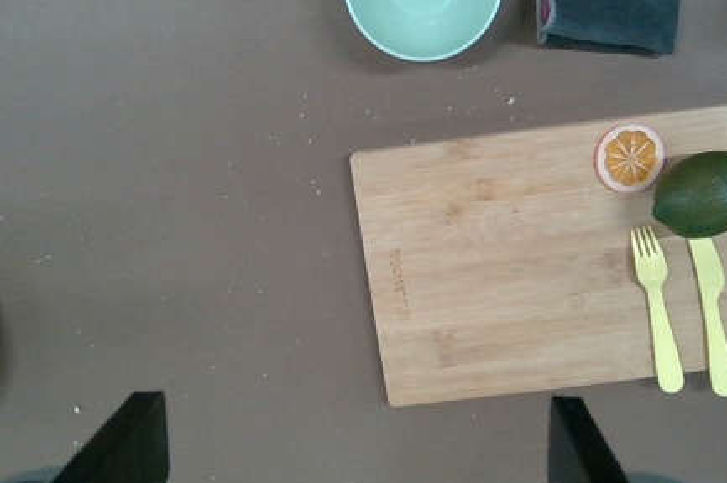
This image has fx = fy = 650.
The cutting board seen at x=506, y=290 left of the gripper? No.
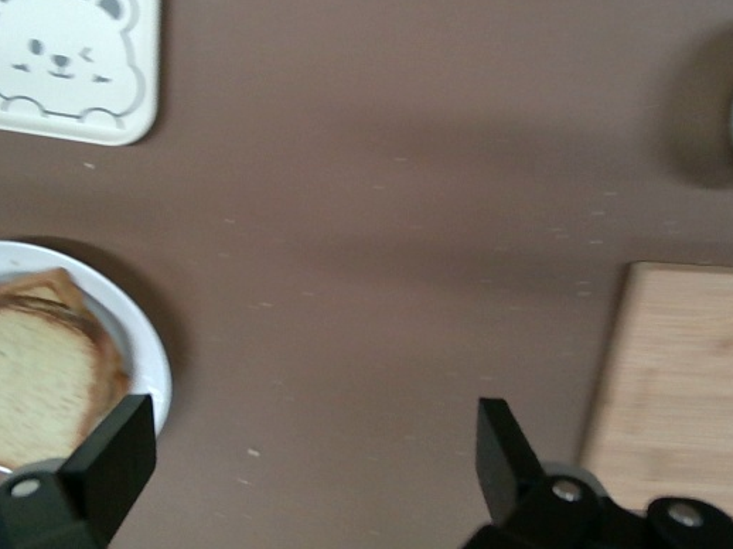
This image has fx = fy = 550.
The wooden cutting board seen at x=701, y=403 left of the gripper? No.
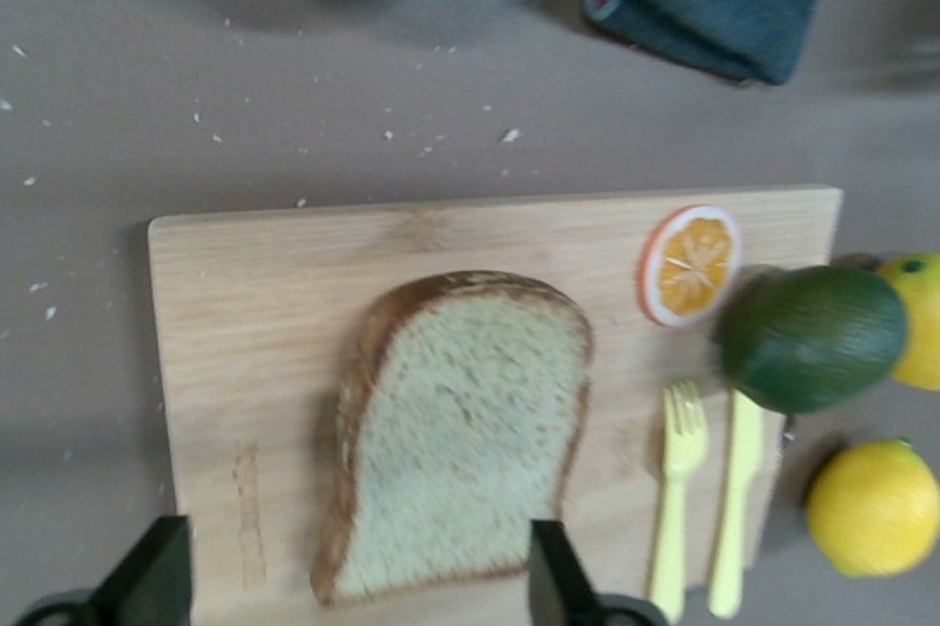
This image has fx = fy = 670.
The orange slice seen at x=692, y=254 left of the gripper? No.
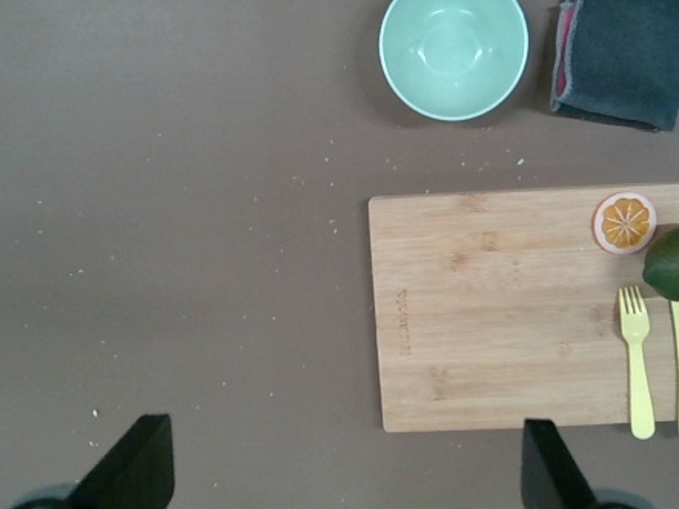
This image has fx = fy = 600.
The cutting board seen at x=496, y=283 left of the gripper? No.
